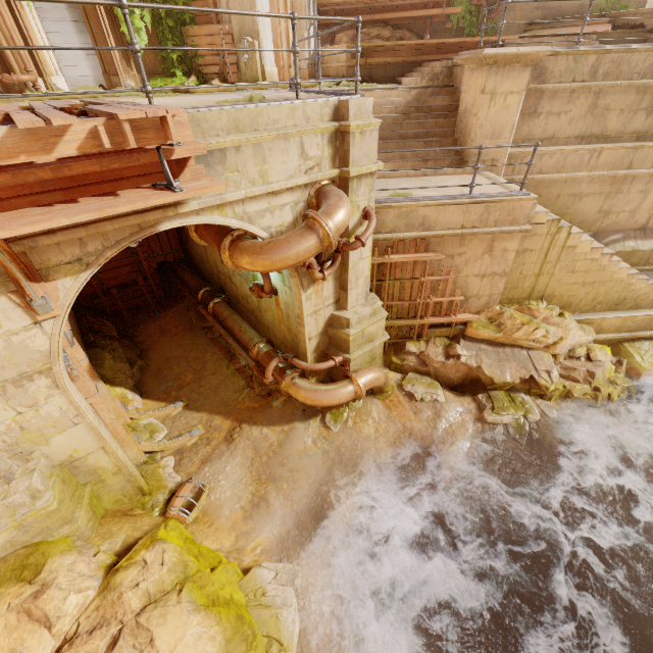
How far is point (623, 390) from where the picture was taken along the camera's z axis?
29.8 ft

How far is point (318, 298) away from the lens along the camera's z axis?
22.9 feet

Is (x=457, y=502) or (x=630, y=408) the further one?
(x=630, y=408)

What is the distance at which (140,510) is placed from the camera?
6.15m

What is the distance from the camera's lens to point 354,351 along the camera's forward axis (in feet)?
25.6

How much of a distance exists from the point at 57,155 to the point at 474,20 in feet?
55.4

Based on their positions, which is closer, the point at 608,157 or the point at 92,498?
the point at 92,498

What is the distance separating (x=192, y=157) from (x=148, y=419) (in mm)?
6718

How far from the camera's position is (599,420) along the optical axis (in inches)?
328

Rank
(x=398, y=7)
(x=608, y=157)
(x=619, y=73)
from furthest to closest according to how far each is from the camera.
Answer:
(x=398, y=7), (x=608, y=157), (x=619, y=73)

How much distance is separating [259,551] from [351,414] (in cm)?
348

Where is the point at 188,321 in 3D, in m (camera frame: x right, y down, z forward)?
(-4.78, -0.16, 11.29)

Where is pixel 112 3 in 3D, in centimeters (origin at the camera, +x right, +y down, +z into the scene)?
(-218, -329, 332)

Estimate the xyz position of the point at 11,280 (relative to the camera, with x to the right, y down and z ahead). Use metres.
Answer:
(-3.50, -0.52, 3.63)

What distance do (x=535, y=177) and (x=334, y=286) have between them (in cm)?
708

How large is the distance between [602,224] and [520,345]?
17.8ft

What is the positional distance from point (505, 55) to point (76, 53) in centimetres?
1307

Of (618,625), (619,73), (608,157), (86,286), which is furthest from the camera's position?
(86,286)

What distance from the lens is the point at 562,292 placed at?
8.77m

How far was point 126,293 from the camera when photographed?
12227 mm

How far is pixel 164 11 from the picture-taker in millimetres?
10789

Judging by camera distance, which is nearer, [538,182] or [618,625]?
[618,625]

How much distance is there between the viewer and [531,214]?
291 inches
